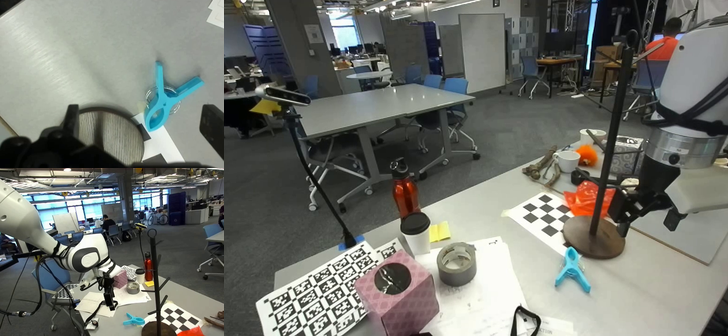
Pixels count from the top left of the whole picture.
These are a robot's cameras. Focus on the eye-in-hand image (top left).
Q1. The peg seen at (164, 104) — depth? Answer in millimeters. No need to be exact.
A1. around 378 millimetres

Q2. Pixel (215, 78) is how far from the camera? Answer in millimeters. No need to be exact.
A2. around 381 millimetres

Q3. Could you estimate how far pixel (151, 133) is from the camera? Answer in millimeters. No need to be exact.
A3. around 423 millimetres

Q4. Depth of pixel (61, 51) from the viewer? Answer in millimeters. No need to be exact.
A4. around 355 millimetres

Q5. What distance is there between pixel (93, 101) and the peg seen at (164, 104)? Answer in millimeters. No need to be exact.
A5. around 119 millimetres

